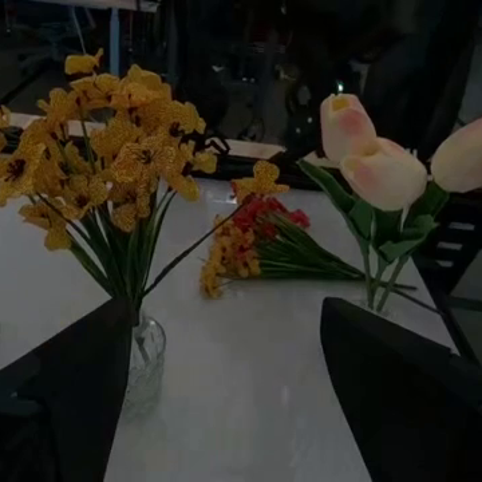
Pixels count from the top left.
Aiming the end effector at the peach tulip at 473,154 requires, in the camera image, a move up.
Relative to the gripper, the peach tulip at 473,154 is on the right.
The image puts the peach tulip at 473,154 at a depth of 22.0 cm.
